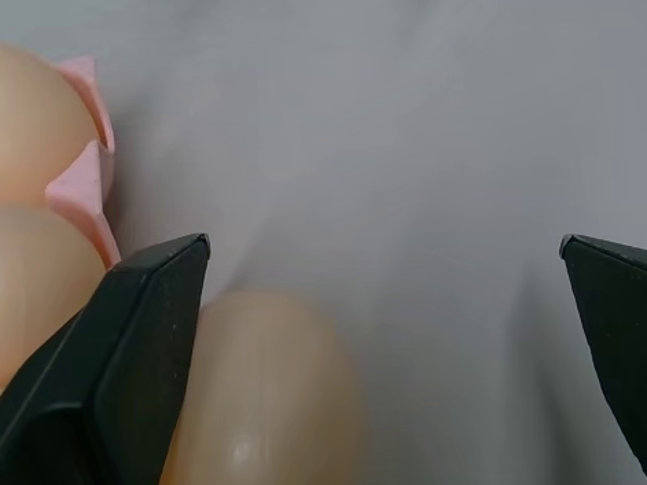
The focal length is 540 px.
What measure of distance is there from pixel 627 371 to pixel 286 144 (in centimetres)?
9.9

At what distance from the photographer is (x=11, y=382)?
0.061m

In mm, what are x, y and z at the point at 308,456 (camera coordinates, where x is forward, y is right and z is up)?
(80, -2, -31)

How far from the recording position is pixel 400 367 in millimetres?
115

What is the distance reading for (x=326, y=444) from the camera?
82 mm

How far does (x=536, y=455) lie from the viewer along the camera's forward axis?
0.103 meters

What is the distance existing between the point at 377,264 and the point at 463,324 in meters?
0.024

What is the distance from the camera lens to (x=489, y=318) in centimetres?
11.7

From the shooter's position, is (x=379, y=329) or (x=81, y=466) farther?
(x=379, y=329)

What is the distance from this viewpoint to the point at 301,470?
7.9 centimetres

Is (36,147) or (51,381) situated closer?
(51,381)

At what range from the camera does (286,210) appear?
137 millimetres

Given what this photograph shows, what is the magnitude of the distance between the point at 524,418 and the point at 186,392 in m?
0.065

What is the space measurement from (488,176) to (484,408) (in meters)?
0.057

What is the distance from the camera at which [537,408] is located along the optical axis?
10.7 centimetres

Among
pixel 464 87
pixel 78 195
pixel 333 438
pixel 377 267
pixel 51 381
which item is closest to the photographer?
pixel 51 381

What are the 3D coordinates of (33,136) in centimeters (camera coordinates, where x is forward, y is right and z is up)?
(11.4, -6.1, 2.2)

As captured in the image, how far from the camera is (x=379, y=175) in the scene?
0.139 meters

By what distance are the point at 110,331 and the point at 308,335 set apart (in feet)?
0.109

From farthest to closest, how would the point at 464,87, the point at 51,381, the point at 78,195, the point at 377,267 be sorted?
the point at 464,87 → the point at 377,267 → the point at 78,195 → the point at 51,381

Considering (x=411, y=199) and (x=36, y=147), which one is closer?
(x=36, y=147)

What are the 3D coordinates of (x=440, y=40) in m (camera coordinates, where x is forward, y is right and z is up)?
(0.159, 0.035, 0.061)

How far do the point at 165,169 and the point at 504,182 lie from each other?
9.0 centimetres
